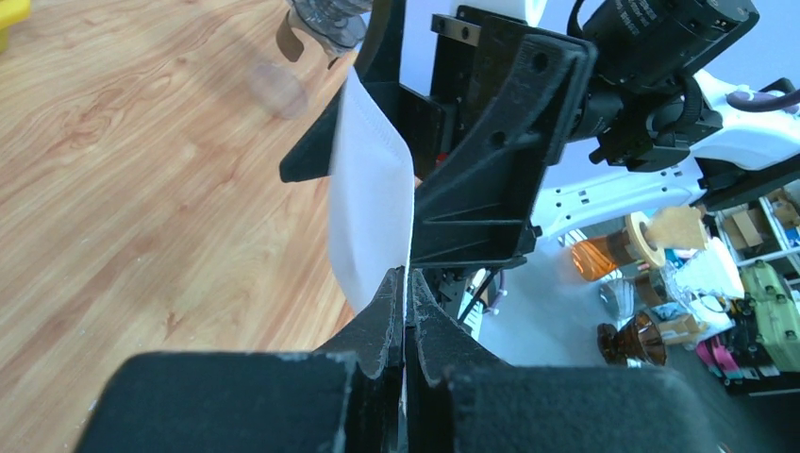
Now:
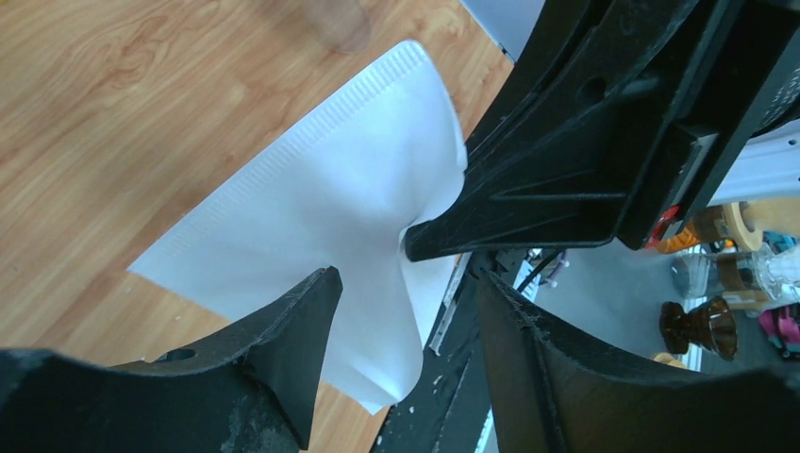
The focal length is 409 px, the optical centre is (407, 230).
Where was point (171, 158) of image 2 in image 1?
[127, 208]
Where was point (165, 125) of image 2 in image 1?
[121, 179]
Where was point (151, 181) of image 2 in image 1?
[107, 229]
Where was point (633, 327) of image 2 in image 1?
[576, 350]
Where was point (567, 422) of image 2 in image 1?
on the gripper
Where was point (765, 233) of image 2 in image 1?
[666, 250]
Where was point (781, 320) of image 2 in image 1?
[715, 349]
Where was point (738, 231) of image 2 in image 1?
[643, 250]
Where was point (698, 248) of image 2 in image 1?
[618, 273]
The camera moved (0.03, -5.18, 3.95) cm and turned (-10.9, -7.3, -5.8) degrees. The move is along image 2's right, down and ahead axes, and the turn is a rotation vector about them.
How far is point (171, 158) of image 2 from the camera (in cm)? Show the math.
In image 1: (127, 208)
Lens distortion: small
With the camera's turn undone = (127, 208) rotated by (10.9, 7.3, 5.8) degrees = (197, 108)
Parallax in y = 108 − 158 = -50 px
Pixels from centre = 108 − 230 = -122 px
Depth = (focal length × move down − pixels from centre × move ahead) ÷ parallax = (409 × (-5.18) − (-122) × 3.95) ÷ (-50) = (-2118.62 − (-481.9)) ÷ (-50) = -1636.72 ÷ (-50) = 32.7 cm
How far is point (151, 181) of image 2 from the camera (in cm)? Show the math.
In image 1: (107, 229)
Lens distortion: small
With the camera's turn undone = (107, 229) rotated by (10.9, 7.3, 5.8) degrees = (180, 127)
Parallax in y = 127 − 181 = -54 px
Pixels from centre = 127 − 230 = -103 px
Depth = (focal length × move down − pixels from centre × move ahead) ÷ parallax = (409 × (-5.18) − (-103) × 3.95) ÷ (-54) = (-2118.62 − (-406.85)) ÷ (-54) = -1711.77 ÷ (-54) = 31.7 cm
